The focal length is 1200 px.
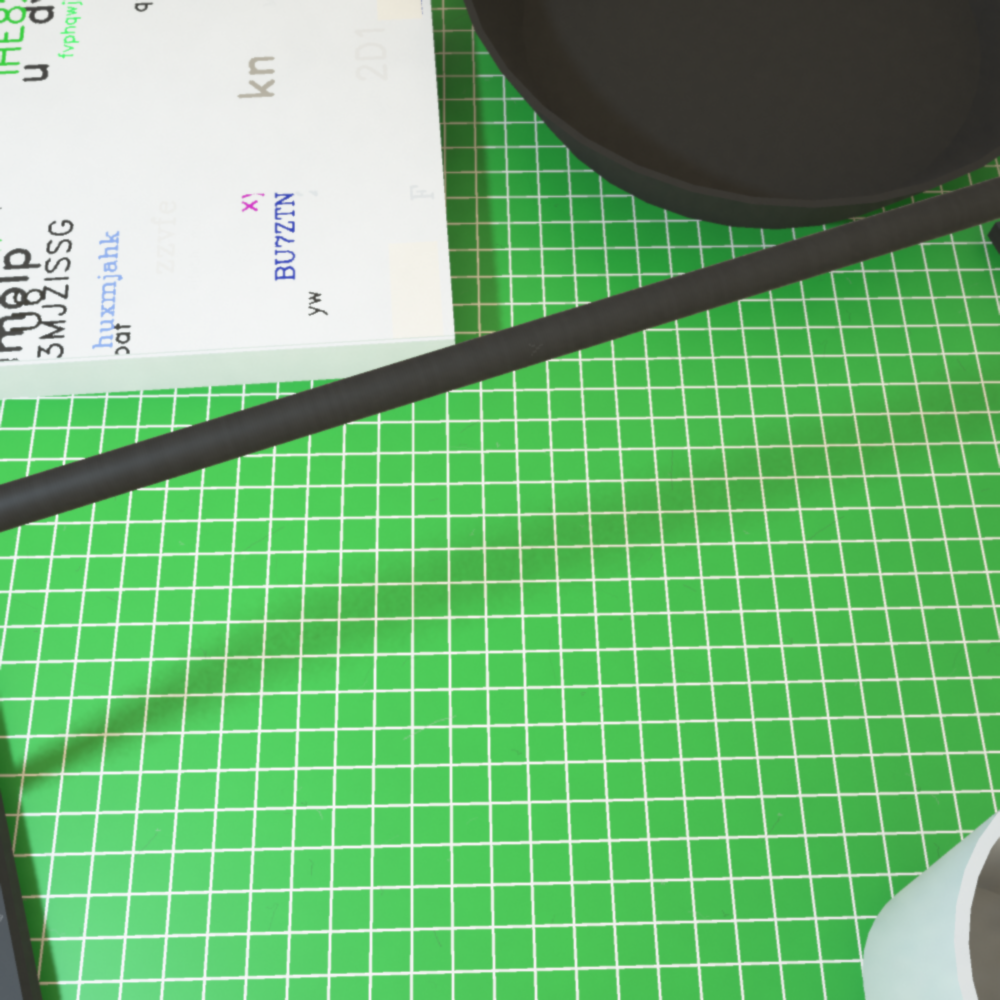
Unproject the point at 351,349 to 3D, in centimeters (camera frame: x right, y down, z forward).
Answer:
(-5.0, -5.1, 40.7)

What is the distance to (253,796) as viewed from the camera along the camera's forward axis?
1.201 feet

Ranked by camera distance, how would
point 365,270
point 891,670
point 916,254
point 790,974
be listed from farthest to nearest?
point 916,254, point 365,270, point 891,670, point 790,974

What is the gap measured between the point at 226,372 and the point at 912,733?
256 mm

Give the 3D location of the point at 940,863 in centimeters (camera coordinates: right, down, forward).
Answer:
(10.9, 9.0, 29.5)

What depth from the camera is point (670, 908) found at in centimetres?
35.5

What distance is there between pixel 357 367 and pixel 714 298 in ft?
0.679

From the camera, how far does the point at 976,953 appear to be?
1.139 feet

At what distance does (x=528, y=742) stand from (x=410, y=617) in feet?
0.183

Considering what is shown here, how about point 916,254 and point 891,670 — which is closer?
point 891,670

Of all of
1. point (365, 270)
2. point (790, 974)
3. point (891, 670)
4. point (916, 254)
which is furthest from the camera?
point (916, 254)

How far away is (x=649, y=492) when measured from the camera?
0.408m

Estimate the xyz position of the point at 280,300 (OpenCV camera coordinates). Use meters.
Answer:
(-0.075, -0.068, 0.409)

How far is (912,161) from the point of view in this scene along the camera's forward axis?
461 mm

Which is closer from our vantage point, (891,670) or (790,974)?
(790,974)

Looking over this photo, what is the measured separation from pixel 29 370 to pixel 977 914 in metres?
0.345

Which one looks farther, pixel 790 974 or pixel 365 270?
pixel 365 270

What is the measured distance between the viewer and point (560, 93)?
1.548 feet

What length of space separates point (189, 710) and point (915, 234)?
0.256 metres

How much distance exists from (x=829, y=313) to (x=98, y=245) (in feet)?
0.860

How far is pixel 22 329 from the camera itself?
403 mm

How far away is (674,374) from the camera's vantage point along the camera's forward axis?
427 mm

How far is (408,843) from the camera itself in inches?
14.22
